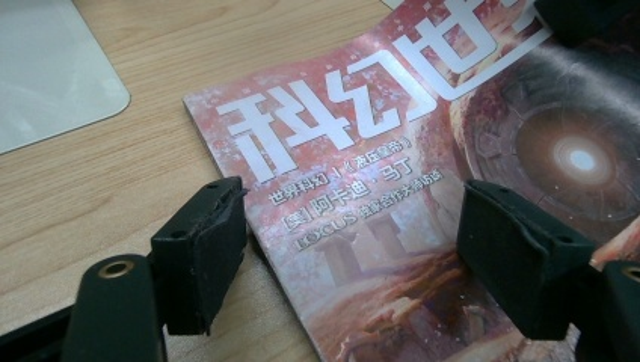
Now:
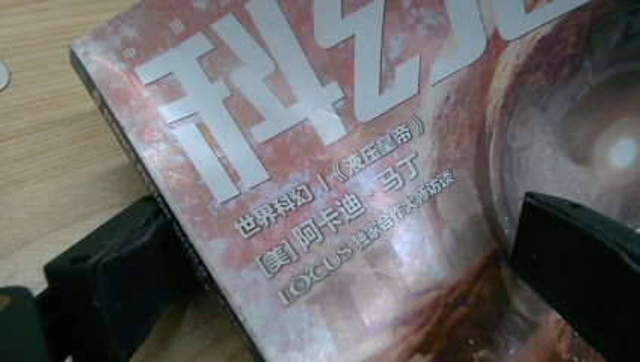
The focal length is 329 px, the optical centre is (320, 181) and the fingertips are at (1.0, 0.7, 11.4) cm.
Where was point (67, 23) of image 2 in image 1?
[173, 55]
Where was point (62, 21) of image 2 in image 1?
[170, 53]
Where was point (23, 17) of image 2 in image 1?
[141, 52]
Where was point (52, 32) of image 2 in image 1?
[160, 61]
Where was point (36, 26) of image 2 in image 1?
[151, 57]
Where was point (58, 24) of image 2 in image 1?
[166, 55]
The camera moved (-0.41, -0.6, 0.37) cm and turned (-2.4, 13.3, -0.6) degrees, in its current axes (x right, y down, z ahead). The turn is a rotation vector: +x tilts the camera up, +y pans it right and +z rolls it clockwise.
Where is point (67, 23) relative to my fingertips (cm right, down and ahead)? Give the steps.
Same point in image 1: (173, 55)
Lens distortion: small
With the camera's turn undone = (173, 55) rotated by (2.4, -13.3, 0.6) degrees = (66, 16)
Disparity in y = 16 - 23 = -7 px, too small to triangulate
Estimated depth ≈ 12.8 cm
Right of the camera ≈ -10.0 cm
Down from the camera ≈ -6.2 cm
Offset = (right, down, depth) - fingertips = (-10.0, -6.2, 12.8) - (1.0, 0.7, 11.4) = (-11.0, -6.9, 1.4) cm
Between the fingers? no
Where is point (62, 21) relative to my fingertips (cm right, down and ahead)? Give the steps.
Same point in image 1: (170, 53)
Lens distortion: small
With the camera's turn undone = (170, 53) rotated by (2.4, -13.3, 0.6) degrees = (62, 13)
Disparity in y = 13 - 21 = -8 px, too small to triangulate
Estimated depth ≈ 12.7 cm
Right of the camera = (x - centre x) · depth / focal length = (62 - 320) · 12.7 / 329 = -10.0 cm
Down from the camera = (y - centre y) · depth / focal length = (21 - 181) · 12.7 / 329 = -6.2 cm
Offset = (right, down, depth) - fingertips = (-10.0, -6.2, 12.7) - (1.0, 0.7, 11.4) = (-11.0, -6.9, 1.3) cm
Between the fingers? no
